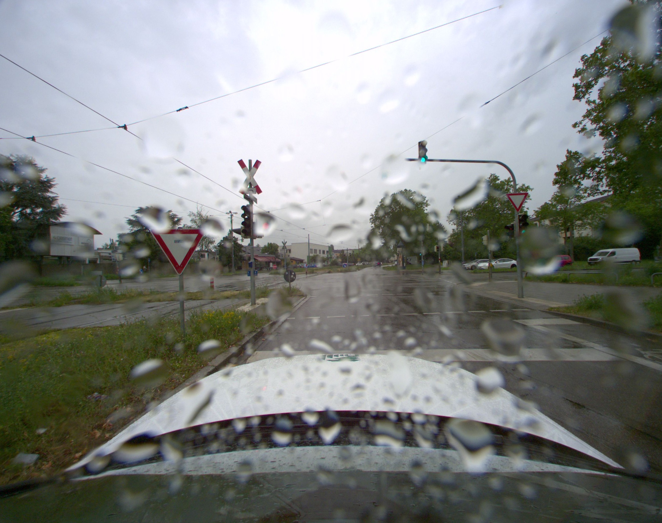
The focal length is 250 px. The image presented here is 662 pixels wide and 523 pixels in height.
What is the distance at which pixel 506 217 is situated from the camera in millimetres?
36618

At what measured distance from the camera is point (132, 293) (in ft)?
40.7

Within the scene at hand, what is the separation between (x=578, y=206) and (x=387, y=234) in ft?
97.3

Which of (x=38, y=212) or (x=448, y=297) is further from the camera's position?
(x=38, y=212)

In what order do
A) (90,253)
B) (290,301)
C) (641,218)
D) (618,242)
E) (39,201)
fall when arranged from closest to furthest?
(290,301), (39,201), (641,218), (90,253), (618,242)

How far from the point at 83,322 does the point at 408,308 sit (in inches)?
365

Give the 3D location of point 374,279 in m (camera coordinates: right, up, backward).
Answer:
(3.09, -1.50, -19.76)

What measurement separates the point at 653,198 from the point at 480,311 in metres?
59.0

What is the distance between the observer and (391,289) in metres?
12.6

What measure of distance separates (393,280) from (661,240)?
54925 mm

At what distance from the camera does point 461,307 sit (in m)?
7.95

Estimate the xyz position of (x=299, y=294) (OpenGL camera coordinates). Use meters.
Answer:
(-1.58, -1.48, -10.99)

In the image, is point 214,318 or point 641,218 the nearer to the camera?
point 214,318

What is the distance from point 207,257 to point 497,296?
4283cm

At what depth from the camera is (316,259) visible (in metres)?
77.5

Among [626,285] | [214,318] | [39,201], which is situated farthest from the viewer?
[39,201]

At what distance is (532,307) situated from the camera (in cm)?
773

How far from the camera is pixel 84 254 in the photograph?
45283 mm

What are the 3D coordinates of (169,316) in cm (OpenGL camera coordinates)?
(-437, -146, -649)

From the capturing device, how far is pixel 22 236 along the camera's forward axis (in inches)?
1302

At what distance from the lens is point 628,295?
8162mm

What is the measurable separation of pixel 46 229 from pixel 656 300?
2473 inches

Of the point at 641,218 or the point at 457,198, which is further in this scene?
the point at 641,218
